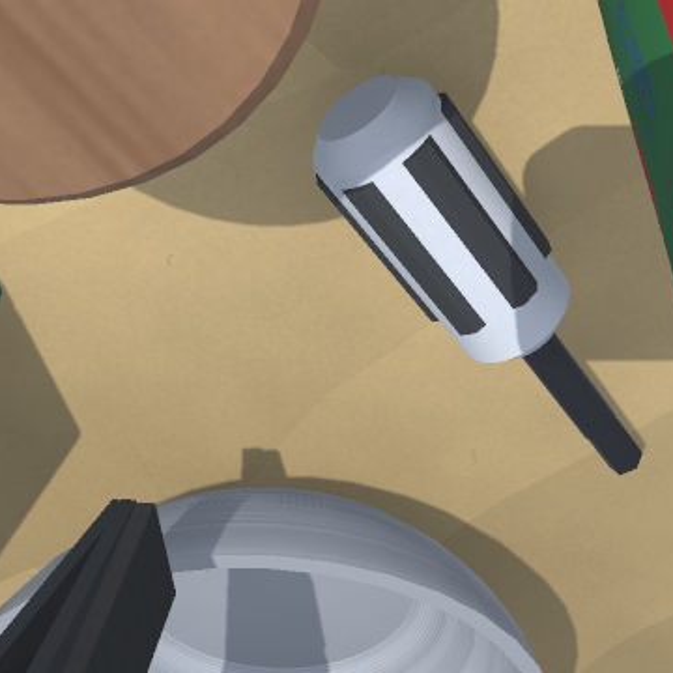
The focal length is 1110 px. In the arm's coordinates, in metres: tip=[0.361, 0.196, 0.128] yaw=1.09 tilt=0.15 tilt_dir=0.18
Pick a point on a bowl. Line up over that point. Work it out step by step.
Bowl: pixel (305, 604)
Going straight down, the gripper lands at: (504, 320)
Gap right in the picture ≈ -0.037 m
Gap up in the picture ≈ -0.063 m
Picture right, in the arm's axes = (cos(yaw), sin(yaw)) = (cos(1.09), sin(1.09)) = (0.462, 0.887)
Picture up, in the arm's axes = (-sin(yaw), cos(yaw)) = (-0.887, 0.462)
Move = gap right * picture right + gap up * picture up = -0.037 * (0.462, 0.887) + (-0.063) * (-0.887, 0.462) = (0.039, -0.062) m
Goal = tip + move = (0.361, 0.196) + (0.039, -0.062) = (0.400, 0.134) m
Length of the move = sqrt(0.039^2 + (-0.062)^2) = 0.073 m
Lined up already (within 0.02 m)? 0.073 >= 0.02, so no
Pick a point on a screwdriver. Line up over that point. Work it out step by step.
Screwdriver: pixel (458, 238)
Going straight down, the gripper lands at: (504, 320)
Gap right in the picture ≈ -0.006 m
Gap up in the picture ≈ 0.029 m
Picture right, in the arm's axes = (cos(yaw), sin(yaw)) = (cos(1.09), sin(1.09)) = (0.462, 0.887)
Picture up, in the arm's axes = (-sin(yaw), cos(yaw)) = (-0.887, 0.462)
Move = gap right * picture right + gap up * picture up = -0.006 * (0.462, 0.887) + 0.029 * (-0.887, 0.462) = (-0.028, 0.008) m
Goal = tip + move = (0.361, 0.196) + (-0.028, 0.008) = (0.333, 0.204) m
Length of the move = sqrt((-0.028)^2 + 0.008^2) = 0.029 m
Lined up already (within 0.02 m)? 0.029 >= 0.02, so no
